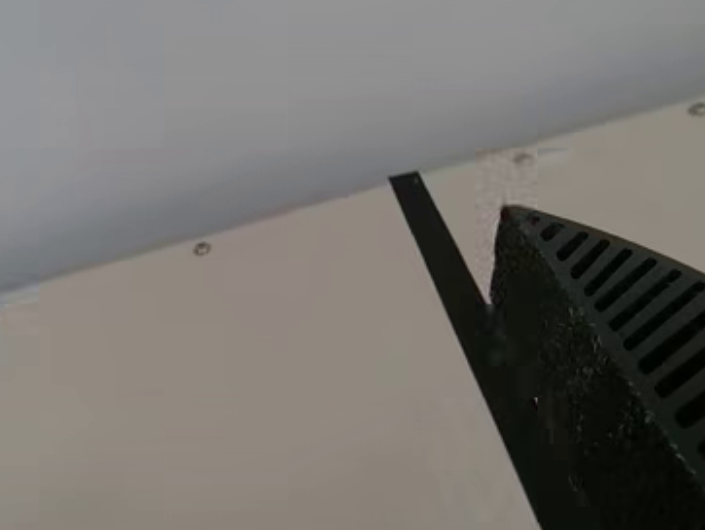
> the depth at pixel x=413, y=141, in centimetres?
approximately 63.9 centimetres
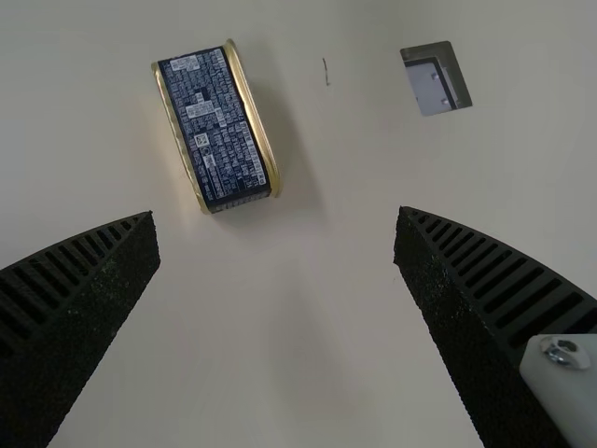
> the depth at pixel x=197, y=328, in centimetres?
approximately 24.9 centimetres
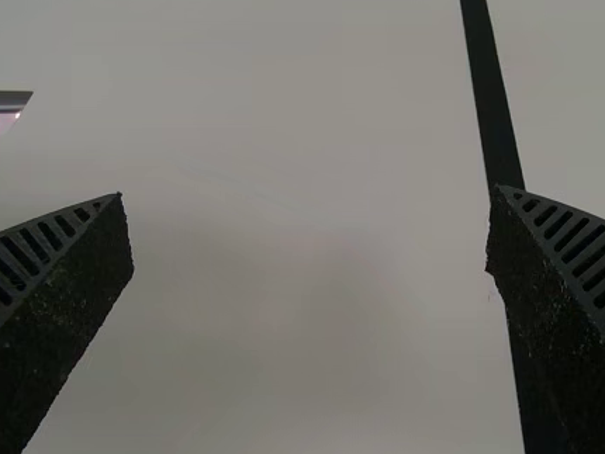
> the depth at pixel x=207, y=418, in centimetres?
approximately 28.0 centimetres
